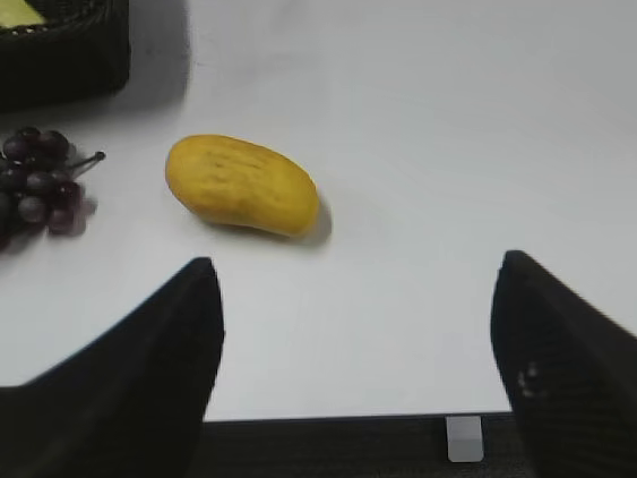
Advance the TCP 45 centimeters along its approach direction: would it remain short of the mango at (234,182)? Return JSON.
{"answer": false}
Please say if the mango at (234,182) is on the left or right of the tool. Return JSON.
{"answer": "left"}
